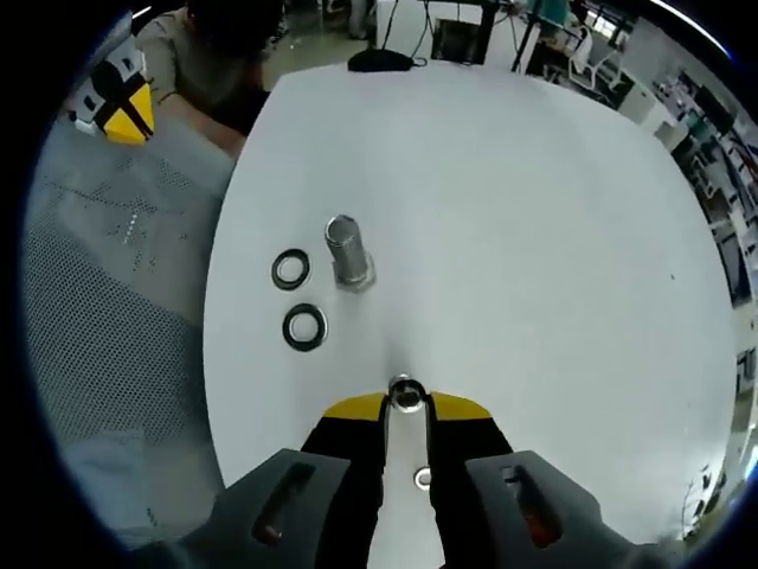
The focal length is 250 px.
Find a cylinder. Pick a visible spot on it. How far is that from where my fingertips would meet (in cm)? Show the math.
Where the fingertips would meet: pixel (417, 387), depth ≈ 12.8 cm
Cylinder: pixel (346, 251), depth ≈ 13.0 cm
Forward = object depth − fingertip depth = 13.0 − 12.8 = 0.2 cm
Right of the fingertips ≈ -3.8 cm
Down from the fingertips ≈ -7.3 cm
Straight-line distance = √(forward² + right² + down²) = √(0.2² + (-3.8)² + (-7.3)²) = 8.2 cm
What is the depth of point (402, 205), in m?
0.213
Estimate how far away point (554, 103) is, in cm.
31.7
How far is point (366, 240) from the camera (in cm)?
20.1
